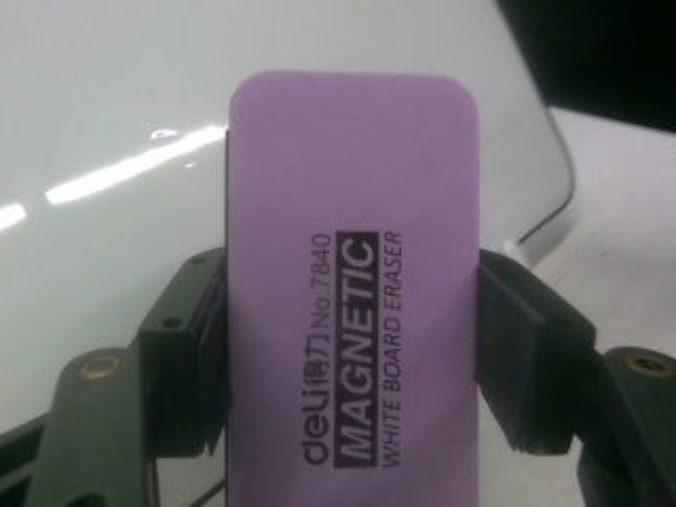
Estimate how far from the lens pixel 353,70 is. 229 millimetres.
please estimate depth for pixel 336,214 83 millimetres.
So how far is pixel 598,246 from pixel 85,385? 338 millimetres.
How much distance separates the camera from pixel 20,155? 146 millimetres.
